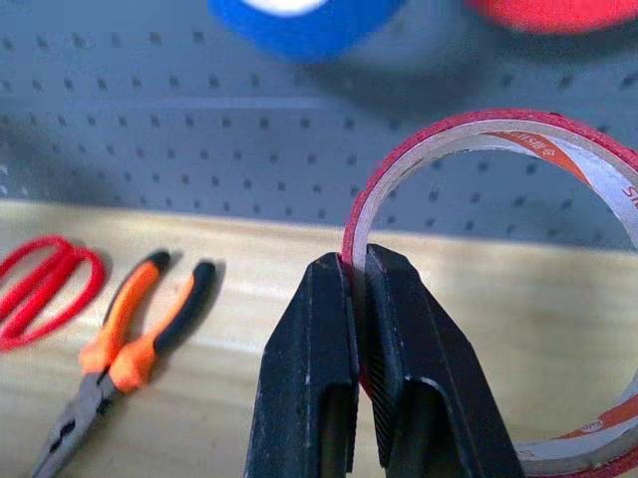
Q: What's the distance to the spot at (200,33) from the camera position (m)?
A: 0.208
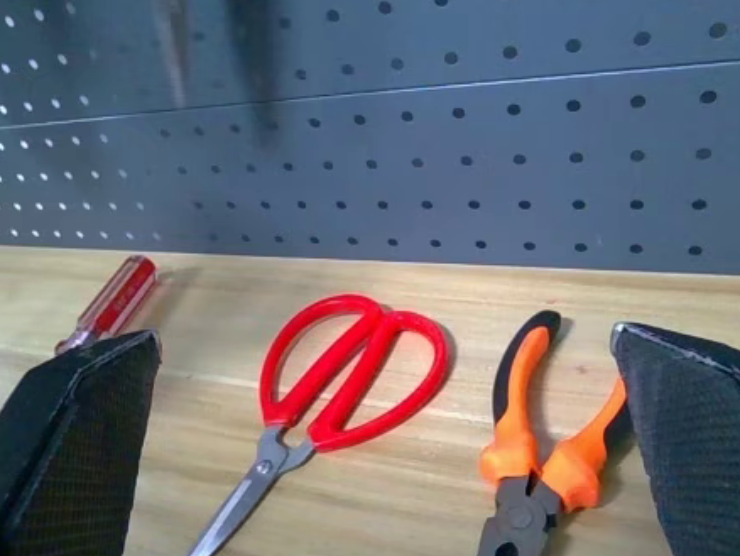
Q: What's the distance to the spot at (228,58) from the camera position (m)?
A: 0.329
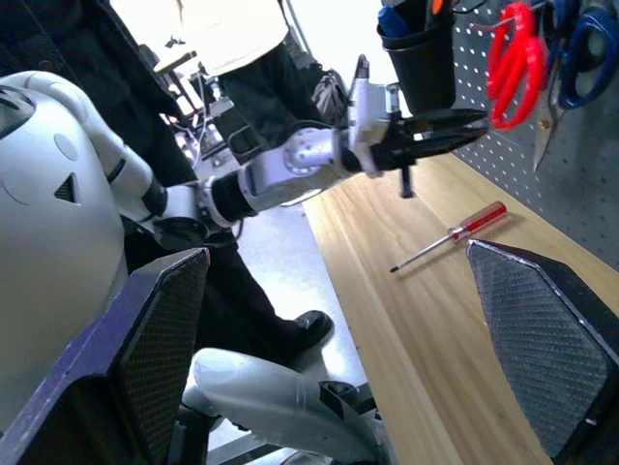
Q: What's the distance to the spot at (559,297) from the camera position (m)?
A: 0.068
